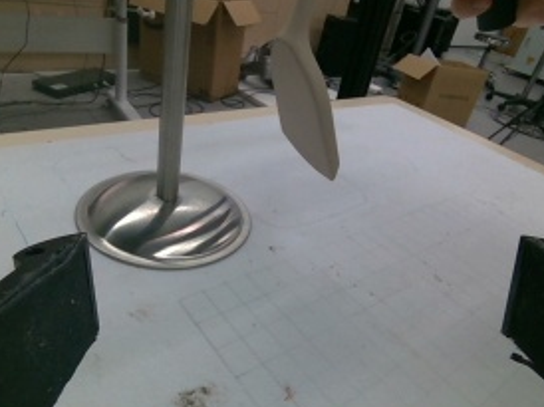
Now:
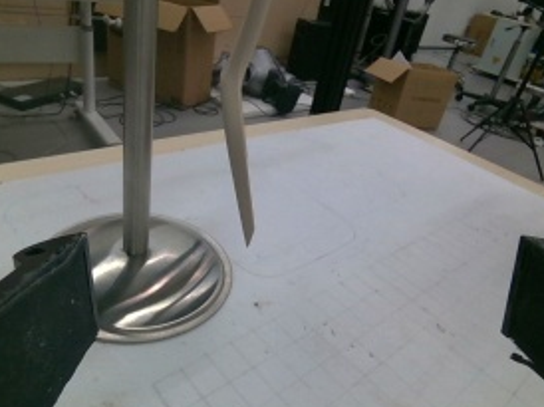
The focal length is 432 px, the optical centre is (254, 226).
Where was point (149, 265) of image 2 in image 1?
[179, 211]
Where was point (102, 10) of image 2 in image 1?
[136, 3]
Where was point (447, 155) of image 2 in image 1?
[463, 140]
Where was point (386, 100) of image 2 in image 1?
[413, 96]
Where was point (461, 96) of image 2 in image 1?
[492, 95]
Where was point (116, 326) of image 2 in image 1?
[152, 255]
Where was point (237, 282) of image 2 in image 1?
[255, 230]
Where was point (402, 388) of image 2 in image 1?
[396, 320]
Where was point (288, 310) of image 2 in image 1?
[300, 255]
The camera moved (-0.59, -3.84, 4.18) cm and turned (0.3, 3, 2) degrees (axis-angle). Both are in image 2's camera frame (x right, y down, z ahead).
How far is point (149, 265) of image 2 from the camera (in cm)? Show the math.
In image 1: (179, 211)
Lens distortion: small
Without the rotation = (179, 211) rotated by (-0.3, -3, -2) degrees = (155, 216)
Disparity in y = 216 − 265 = -49 px
Pixels from centre = 216 − 226 = -10 px
Depth = (focal length × move down − pixels from centre × move ahead) / disparity = (432 × (-3.84) − (-10) × 4.18) / (-49) = (-1658.88 − (-41.8)) / (-49) = -1617.08 / (-49) = 33.0 cm
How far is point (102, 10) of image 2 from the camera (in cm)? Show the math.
In image 1: (136, 3)
Lens distortion: small
Without the rotation = (136, 3) rotated by (-0.3, -3, -2) degrees = (104, 7)
Disparity in y = 7 − 10 = -3 px, too small to triangulate
Depth ≈ 207.2 cm
